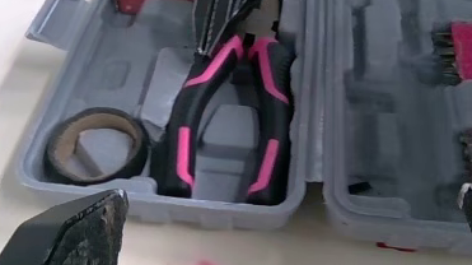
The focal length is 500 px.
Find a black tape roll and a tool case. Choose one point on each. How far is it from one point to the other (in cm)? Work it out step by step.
Black tape roll: at (93, 119), depth ≈ 21.4 cm
Tool case: at (377, 128), depth ≈ 22.5 cm
Offset in the image plane ≈ 12.5 cm
Depth offset = 22.5 - 21.4 = 1.1 cm
Distance = √(offset in the image plane² + depth offset²) = √(12.5² + 1.1²) = 12.5 cm
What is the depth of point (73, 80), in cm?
23.0
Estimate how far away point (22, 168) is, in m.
0.198
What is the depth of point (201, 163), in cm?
21.2
